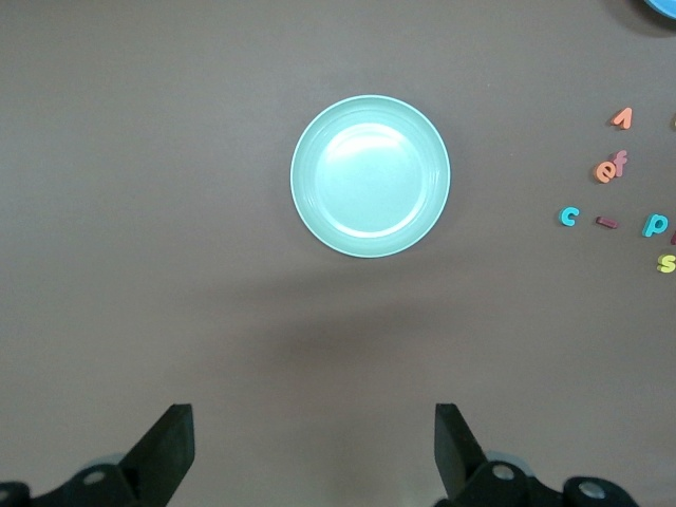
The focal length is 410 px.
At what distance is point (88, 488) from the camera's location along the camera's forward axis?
9.9 cm

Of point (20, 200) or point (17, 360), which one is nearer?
point (20, 200)

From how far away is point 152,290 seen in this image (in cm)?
54.9

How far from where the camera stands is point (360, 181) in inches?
20.55

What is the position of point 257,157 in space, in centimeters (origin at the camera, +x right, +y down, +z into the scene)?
(-10.7, -12.8, 52.1)

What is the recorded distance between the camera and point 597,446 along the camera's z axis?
1.992 feet

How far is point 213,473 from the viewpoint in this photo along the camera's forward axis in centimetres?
60.3

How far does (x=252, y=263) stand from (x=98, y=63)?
1.008 ft

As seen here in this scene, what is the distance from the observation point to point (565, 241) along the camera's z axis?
55.1 cm

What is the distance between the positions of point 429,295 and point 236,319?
0.873 feet

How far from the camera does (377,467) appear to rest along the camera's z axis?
60.6 cm

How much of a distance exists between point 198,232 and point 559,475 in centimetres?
63.8

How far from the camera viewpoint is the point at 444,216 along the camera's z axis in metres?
0.540

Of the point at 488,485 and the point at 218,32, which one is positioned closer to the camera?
the point at 488,485

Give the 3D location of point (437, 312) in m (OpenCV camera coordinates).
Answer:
(0.133, 0.074, 0.563)

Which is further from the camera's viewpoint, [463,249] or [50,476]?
[50,476]

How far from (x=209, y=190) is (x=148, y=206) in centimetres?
8.3

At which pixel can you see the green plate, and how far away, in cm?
[370, 176], 52.1 cm
